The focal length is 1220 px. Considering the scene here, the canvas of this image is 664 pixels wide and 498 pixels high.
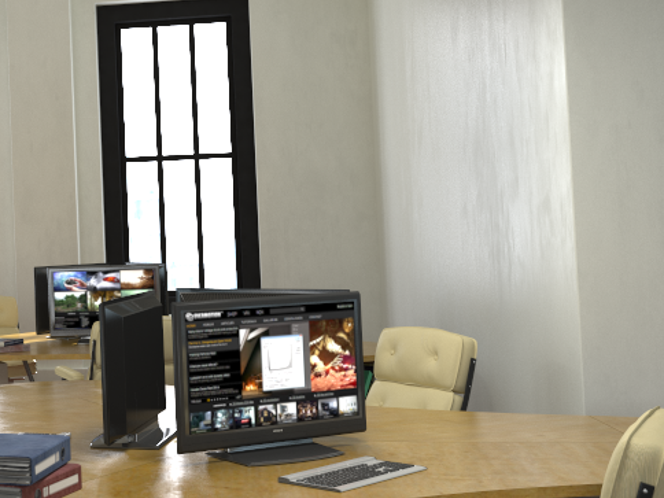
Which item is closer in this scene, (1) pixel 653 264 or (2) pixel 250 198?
(1) pixel 653 264

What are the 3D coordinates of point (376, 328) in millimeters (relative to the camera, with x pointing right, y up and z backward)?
(406, -792, -12875)

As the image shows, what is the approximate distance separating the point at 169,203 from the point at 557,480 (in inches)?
651

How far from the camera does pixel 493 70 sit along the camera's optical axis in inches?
291

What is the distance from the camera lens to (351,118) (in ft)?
42.1

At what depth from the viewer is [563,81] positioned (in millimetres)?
6006

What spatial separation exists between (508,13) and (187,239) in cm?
1381

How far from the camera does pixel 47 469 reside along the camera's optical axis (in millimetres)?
3209

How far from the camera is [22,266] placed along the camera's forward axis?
12.3 m

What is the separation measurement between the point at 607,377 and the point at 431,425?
1.21 meters

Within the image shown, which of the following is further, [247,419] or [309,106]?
[309,106]

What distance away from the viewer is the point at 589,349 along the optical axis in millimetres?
5988

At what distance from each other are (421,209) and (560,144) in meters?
4.01

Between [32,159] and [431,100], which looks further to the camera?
[32,159]

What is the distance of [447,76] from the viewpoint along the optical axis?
8734 mm

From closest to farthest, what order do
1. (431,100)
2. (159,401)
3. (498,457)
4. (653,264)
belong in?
(498,457) → (159,401) → (653,264) → (431,100)

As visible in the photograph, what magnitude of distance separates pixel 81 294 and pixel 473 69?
306 cm

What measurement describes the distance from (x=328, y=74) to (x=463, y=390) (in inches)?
281

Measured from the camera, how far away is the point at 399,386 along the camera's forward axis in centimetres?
635

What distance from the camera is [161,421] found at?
5129 mm

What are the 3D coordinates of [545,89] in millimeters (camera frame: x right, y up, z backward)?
(976, 768, -6313)

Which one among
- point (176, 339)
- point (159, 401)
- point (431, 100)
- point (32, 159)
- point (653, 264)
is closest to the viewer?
point (176, 339)

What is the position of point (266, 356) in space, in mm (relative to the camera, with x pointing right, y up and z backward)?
(-226, -373, -4373)
